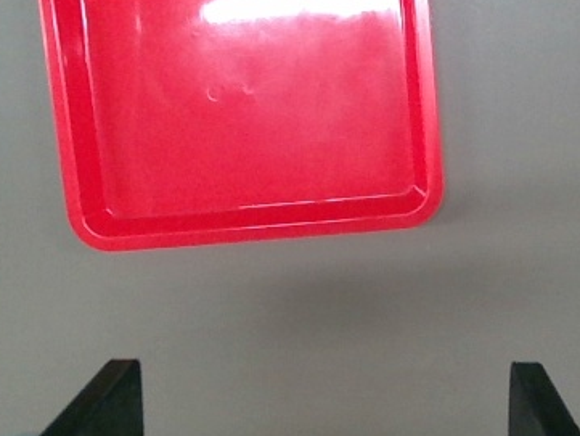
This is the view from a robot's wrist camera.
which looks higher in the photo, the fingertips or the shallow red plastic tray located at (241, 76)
the shallow red plastic tray located at (241, 76)
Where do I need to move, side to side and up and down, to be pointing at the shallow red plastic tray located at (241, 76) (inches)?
left by 4.0, up by 3.3
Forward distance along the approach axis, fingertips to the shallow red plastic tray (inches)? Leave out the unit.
15.9
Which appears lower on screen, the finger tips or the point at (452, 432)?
the point at (452, 432)
